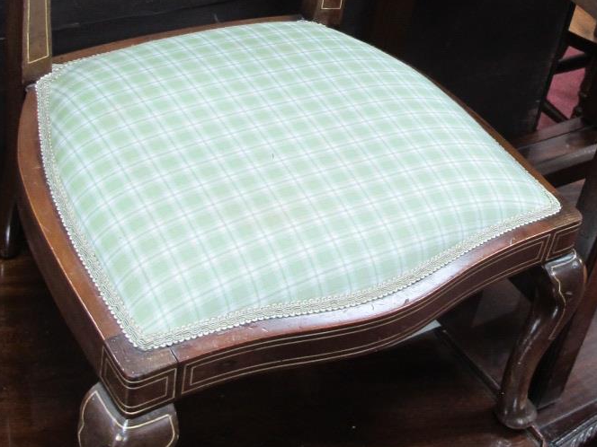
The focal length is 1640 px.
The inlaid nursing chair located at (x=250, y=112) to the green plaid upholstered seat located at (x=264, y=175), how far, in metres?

I'd say 0.07m.

